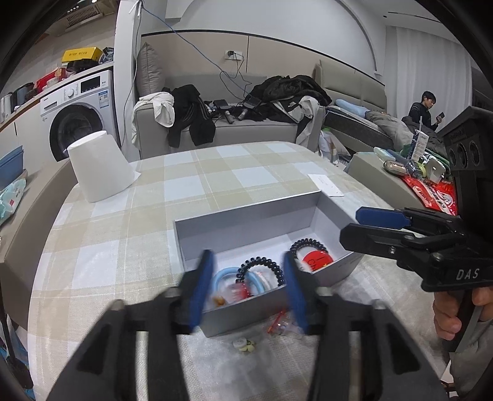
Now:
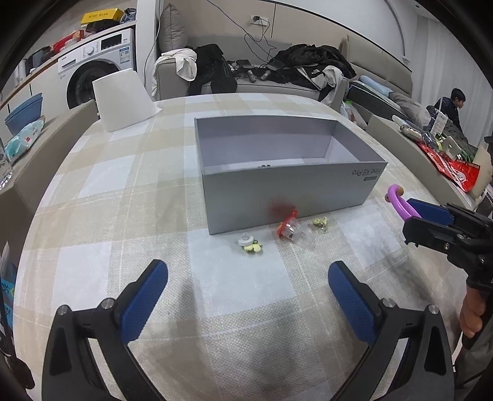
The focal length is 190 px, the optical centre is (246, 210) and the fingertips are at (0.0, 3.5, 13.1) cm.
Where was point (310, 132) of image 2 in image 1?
[294, 209]
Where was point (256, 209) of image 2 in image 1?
[247, 315]
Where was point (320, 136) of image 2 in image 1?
[304, 209]
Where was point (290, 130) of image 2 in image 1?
[274, 209]
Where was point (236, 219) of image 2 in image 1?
[230, 325]
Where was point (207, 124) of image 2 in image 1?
[187, 225]
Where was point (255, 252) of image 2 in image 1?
[249, 352]
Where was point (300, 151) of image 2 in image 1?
[286, 226]
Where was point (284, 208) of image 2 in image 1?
[273, 309]
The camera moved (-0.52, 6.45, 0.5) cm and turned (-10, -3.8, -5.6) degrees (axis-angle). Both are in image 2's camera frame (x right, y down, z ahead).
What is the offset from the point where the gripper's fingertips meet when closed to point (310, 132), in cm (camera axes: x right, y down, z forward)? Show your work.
Same point in image 1: (294, 209)
Lens distortion: too large to triangulate
Depth by eye ≈ 21.7 cm
Right of the camera ≈ 8.1 cm
Down from the camera ≈ -9.8 cm
Offset = (right, down, depth) − fingertips = (8.1, -9.8, 21.7) − (0.0, 3.5, 13.1) = (8.1, -13.3, 8.6) cm
Would closing now pinch that exact spot? no
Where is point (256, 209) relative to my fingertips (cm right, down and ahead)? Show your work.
Same point in image 1: (247, 315)
Lens distortion: too large to triangulate
Depth by eye ≈ 14.8 cm
Right of the camera = (x − centre x) × depth / focal length = (256 − 246) × 14.8 / 190 = 0.8 cm
Down from the camera = (y − centre y) × depth / focal length = (209 − 210) × 14.8 / 190 = -0.1 cm
Offset = (right, down, depth) − fingertips = (0.8, -0.1, 14.8) − (0.0, 3.5, 13.1) = (0.8, -3.6, 1.7) cm
Would closing now pinch that exact spot? no
